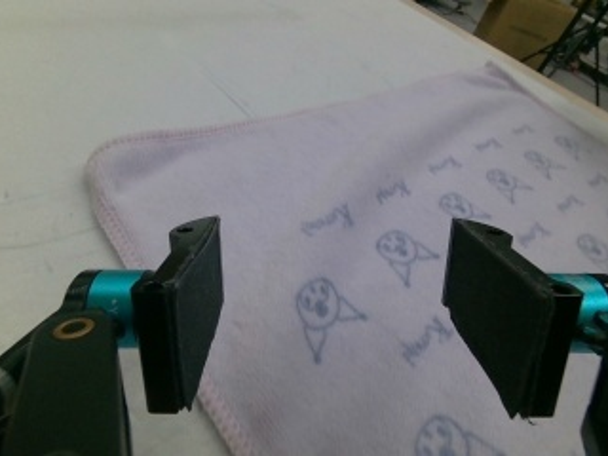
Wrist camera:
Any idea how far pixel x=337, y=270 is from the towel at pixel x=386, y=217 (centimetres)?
4.7
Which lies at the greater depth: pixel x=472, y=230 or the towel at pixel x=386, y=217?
towel at pixel x=386, y=217
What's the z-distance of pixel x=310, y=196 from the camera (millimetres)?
195
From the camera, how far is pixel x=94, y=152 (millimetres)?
177
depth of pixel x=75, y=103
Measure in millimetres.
197
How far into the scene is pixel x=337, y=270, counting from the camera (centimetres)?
16.8
